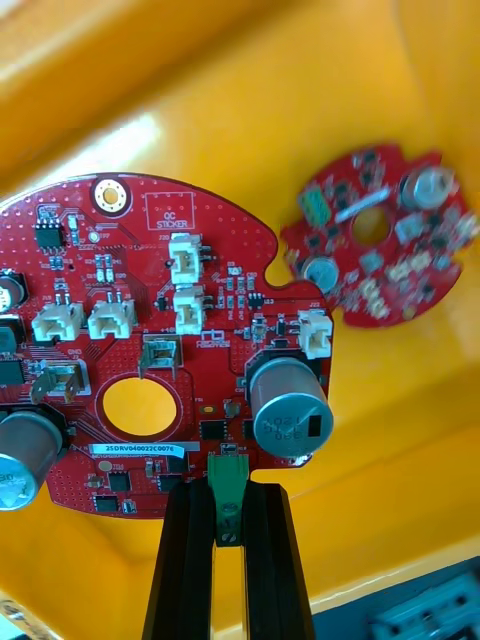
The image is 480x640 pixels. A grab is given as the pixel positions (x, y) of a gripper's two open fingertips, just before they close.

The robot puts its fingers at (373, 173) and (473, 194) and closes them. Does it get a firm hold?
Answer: Yes

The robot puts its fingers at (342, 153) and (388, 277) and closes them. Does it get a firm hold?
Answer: No

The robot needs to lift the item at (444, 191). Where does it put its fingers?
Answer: [[420, 145], [421, 230]]

